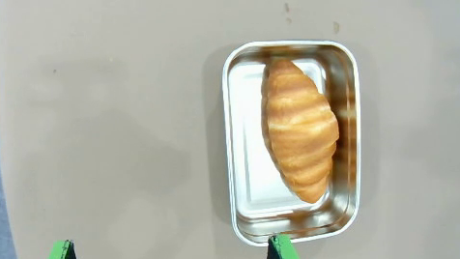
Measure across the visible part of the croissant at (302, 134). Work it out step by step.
True size ~ 13.6 cm
Edge pixels: (267, 64), (327, 184)
Apparent size = sqrt((327 - 267)**2 + (184 - 64)**2) = 134 px
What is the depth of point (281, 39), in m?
0.34
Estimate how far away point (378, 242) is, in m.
0.38
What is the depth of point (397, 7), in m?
0.33
